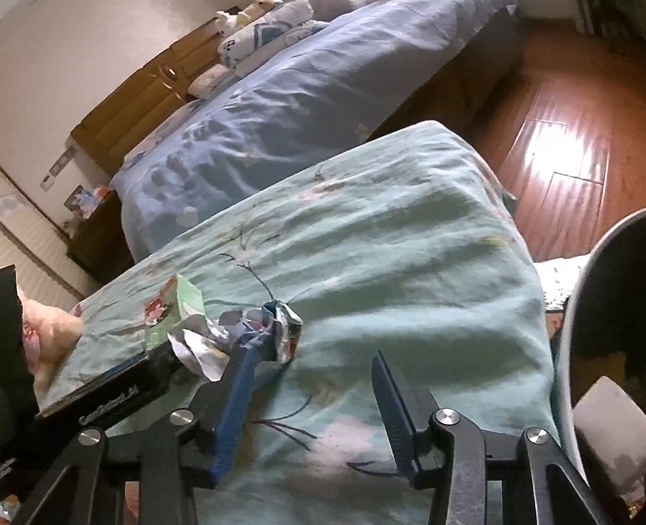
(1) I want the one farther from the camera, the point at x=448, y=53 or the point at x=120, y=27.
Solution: the point at x=120, y=27
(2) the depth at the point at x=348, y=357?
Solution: about 0.159 m
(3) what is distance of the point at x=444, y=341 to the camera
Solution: about 0.136 m
